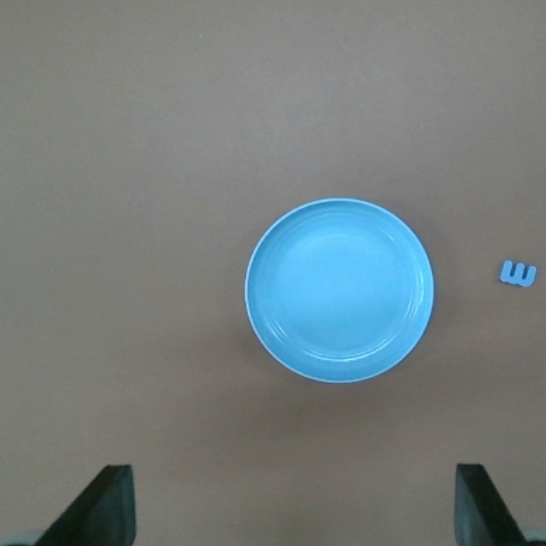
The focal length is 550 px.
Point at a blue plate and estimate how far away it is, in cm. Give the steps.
Position in the image: (339, 290)
Edges: (245, 291), (434, 291)
Span in pixels = 434 - 245 = 189 px
Real span: about 19.7 cm
Distance = focal length * real span / span in pixels = 550 * 19.7 / 189 = 57.3 cm
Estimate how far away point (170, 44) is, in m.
0.554
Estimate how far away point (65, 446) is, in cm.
61.8
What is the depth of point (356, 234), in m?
0.578
